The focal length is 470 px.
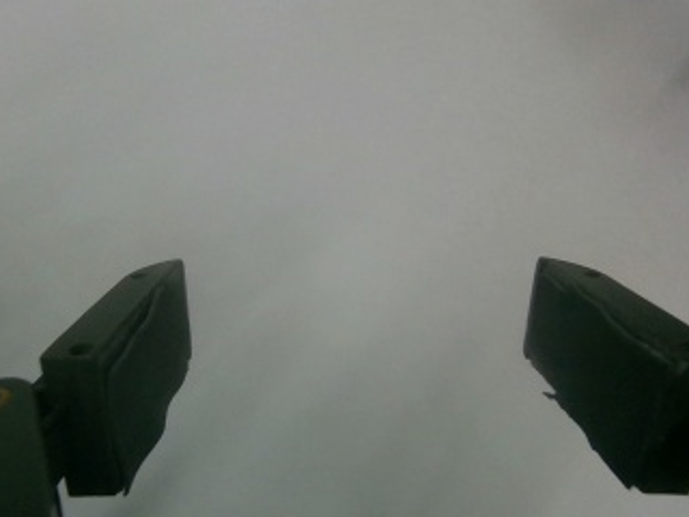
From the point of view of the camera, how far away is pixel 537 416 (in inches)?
7.33

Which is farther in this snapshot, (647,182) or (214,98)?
(647,182)

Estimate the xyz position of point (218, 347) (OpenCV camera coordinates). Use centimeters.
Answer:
(-4.4, 3.1, 15.9)

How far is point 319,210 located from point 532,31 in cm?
17.4

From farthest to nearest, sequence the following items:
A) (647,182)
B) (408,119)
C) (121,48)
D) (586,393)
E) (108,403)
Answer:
(647,182) > (408,119) > (121,48) > (586,393) > (108,403)

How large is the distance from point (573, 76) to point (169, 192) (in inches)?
8.83

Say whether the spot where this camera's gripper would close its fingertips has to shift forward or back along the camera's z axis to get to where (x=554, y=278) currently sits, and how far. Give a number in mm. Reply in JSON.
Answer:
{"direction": "back", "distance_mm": 21}

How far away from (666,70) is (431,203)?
0.194m

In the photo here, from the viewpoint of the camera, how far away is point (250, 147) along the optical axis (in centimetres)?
18.9

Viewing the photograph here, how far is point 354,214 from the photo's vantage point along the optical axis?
0.193 m

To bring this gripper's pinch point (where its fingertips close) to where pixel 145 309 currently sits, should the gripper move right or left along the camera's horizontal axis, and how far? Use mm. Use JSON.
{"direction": "left", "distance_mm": 36}

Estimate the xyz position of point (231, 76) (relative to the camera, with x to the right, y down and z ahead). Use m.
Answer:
(-0.049, -0.078, 0.197)

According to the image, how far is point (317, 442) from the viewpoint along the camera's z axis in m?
0.158

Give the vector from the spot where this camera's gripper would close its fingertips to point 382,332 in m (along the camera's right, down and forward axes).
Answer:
(0.012, 0.022, 0.066)

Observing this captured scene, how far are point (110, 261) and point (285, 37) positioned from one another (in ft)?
0.423

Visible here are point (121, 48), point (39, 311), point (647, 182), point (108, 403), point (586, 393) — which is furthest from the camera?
point (647, 182)

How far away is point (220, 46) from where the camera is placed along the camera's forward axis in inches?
7.91

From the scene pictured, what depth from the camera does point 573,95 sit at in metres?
0.257

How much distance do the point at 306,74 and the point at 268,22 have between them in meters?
0.032

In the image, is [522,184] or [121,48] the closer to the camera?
[121,48]

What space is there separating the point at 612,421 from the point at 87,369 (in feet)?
0.267

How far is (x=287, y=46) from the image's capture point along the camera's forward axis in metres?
0.212

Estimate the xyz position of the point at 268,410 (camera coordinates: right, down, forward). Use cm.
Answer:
(-2.6, 5.2, 15.7)

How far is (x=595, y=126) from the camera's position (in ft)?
0.832

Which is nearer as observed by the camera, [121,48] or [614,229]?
[121,48]

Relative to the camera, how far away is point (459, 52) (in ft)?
0.796

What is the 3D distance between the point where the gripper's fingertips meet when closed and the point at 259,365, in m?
0.066
